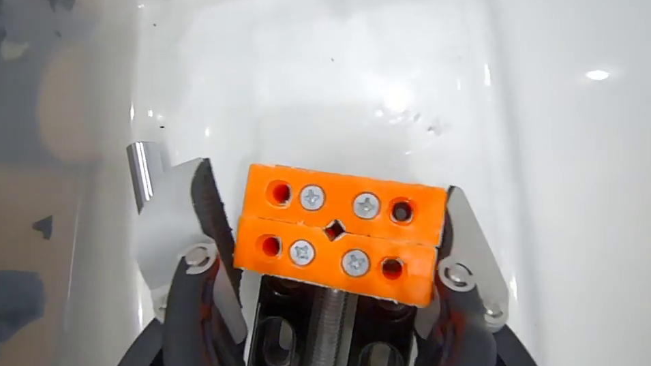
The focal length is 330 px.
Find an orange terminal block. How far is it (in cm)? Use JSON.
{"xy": [351, 234], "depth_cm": 9.0}
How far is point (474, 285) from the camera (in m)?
0.084
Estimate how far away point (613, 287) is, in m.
0.117
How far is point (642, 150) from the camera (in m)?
0.120
